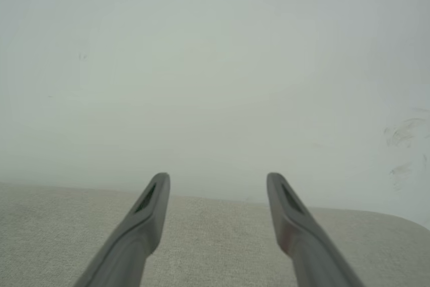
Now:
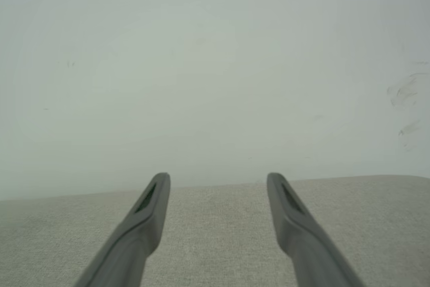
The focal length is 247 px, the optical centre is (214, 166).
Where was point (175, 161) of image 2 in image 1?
[171, 168]
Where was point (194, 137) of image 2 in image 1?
[193, 147]
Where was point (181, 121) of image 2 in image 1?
[183, 129]
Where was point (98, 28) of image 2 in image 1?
[116, 28]
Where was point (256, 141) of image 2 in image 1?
[253, 160]
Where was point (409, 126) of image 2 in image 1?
[400, 167]
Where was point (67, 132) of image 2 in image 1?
[68, 123]
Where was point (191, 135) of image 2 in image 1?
[191, 144]
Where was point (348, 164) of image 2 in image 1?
[338, 195]
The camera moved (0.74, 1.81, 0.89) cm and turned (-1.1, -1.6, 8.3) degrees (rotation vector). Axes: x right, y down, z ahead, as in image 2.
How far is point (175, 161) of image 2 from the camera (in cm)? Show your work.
Match in image 1: (171, 168)
Lens distortion: small
Corrected for the turn = (171, 168) rotated by (1.1, 1.6, -8.3) degrees = (178, 169)
Parallax in y = 169 - 161 = 8 px, too small to triangulate
Depth ≈ 62.5 cm
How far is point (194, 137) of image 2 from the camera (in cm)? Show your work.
Match in image 1: (193, 147)
Lens distortion: small
Corrected for the turn = (193, 147) rotated by (1.1, 1.6, -8.3) degrees = (197, 145)
Parallax in y = 145 - 137 = 8 px, too small to triangulate
Depth ≈ 59.7 cm
